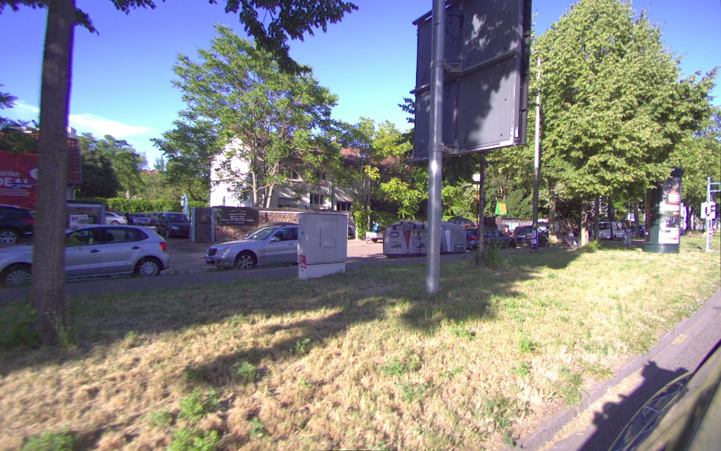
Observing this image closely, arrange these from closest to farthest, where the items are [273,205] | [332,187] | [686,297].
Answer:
[686,297], [273,205], [332,187]

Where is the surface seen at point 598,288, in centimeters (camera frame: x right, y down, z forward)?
(470, 126, 722)

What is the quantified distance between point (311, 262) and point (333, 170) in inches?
993

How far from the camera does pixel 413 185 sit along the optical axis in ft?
119

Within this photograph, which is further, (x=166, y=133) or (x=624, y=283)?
(x=166, y=133)

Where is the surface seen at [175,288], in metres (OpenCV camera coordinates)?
(-3.22, 1.16, 6.65)

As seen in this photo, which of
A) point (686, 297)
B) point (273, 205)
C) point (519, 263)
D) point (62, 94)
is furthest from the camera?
point (273, 205)

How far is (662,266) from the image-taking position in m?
11.2

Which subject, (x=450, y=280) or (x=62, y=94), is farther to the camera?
(x=450, y=280)

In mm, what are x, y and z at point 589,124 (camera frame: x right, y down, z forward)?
(8837, -3513, 14091)

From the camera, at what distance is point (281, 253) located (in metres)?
12.2

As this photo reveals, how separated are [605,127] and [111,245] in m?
16.3

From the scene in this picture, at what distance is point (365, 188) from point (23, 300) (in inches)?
1355

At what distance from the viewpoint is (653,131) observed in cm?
1299

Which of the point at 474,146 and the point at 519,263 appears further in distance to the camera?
the point at 519,263

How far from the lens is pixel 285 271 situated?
1016 cm

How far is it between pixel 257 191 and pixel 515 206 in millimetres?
42601

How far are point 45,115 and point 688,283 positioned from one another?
475 inches

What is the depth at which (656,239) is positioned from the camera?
2004 centimetres

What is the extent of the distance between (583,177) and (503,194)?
50423 millimetres

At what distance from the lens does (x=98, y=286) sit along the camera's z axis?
24.8 feet

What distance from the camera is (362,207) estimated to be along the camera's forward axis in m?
33.0

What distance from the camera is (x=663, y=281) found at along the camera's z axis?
8.63m
